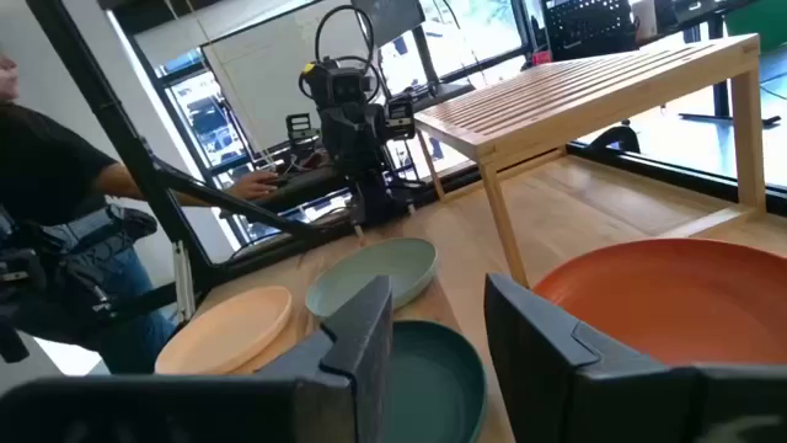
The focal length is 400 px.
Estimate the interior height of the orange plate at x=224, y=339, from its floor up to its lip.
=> 2 cm
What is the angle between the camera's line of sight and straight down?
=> 70 deg
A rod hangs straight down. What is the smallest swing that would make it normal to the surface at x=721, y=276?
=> 24 deg
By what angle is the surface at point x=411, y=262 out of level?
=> 3 deg
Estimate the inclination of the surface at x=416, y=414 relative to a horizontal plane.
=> 2 deg
